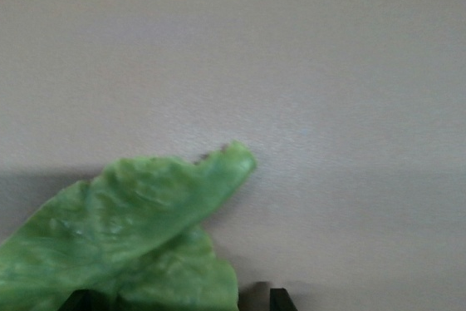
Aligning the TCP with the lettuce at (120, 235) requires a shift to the left.
